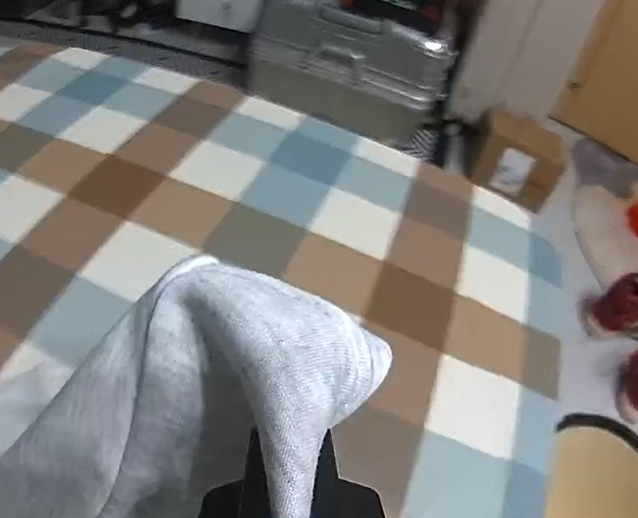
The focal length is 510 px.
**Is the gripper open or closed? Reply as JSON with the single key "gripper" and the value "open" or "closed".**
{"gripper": "closed"}

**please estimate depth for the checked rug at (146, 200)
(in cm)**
36.2

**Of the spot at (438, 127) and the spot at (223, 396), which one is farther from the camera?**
spot at (438, 127)

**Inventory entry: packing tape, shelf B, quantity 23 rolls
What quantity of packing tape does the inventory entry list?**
23 rolls

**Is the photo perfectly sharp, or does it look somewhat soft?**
It looks somewhat soft and blurry, especially in the background.

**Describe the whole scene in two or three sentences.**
A black gripper holds up a piece of light grey fabric over a surface covered in a brown, blue and white check pattern. Beyond the surface are a silver metal-looking case and a brown cardboard box with a white label. Some red and pale soft-looking items are partly visible at the right edge.

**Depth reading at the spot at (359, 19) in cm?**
106.0

